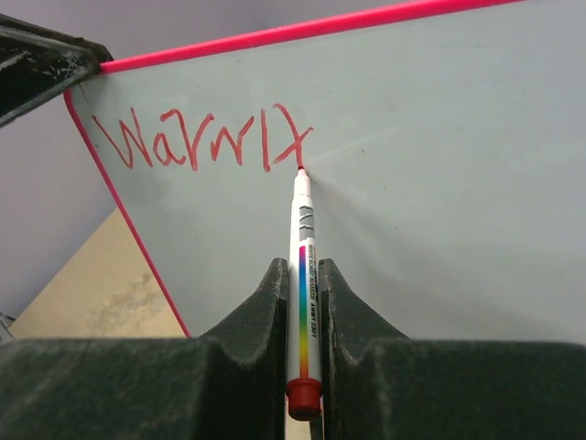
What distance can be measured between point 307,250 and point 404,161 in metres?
0.063

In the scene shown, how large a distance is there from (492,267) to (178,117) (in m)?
0.187

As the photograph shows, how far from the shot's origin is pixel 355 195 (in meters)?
0.201

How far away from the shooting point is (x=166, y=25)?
711 mm

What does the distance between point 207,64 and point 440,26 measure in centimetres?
11.5

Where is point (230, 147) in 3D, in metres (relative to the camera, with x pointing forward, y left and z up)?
(0.226, 0.035, 0.041)

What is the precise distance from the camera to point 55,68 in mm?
231

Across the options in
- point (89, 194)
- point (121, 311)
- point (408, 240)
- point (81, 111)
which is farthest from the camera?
point (89, 194)

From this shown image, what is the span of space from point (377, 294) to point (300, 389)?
0.139 metres

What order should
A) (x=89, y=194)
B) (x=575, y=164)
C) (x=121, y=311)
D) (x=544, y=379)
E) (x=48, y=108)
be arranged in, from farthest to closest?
(x=89, y=194), (x=48, y=108), (x=121, y=311), (x=575, y=164), (x=544, y=379)

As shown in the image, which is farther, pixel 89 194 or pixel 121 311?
pixel 89 194

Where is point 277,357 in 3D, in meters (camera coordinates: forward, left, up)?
(0.085, 0.003, -0.030)

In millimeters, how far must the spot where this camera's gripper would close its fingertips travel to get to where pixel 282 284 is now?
34

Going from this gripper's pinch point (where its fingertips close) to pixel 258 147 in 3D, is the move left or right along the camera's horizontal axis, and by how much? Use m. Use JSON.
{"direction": "left", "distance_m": 0.023}

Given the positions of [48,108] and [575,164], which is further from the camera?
[48,108]

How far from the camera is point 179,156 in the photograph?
0.820 ft

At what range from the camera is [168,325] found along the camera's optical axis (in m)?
0.487

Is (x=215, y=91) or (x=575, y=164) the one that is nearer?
(x=575, y=164)

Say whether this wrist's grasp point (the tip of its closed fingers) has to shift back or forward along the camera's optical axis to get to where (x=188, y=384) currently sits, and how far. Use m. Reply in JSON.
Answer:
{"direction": "back", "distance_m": 0.113}

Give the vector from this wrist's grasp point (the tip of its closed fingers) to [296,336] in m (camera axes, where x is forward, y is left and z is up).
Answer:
(-0.036, 0.004, -0.005)

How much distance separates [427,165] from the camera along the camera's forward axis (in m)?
0.173

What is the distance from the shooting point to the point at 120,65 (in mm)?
233

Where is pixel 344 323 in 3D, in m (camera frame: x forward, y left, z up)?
(0.086, -0.011, -0.023)

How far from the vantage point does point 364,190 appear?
0.196m

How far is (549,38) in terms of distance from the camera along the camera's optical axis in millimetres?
130

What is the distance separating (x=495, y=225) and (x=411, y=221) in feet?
0.124

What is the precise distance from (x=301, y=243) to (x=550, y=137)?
0.336ft
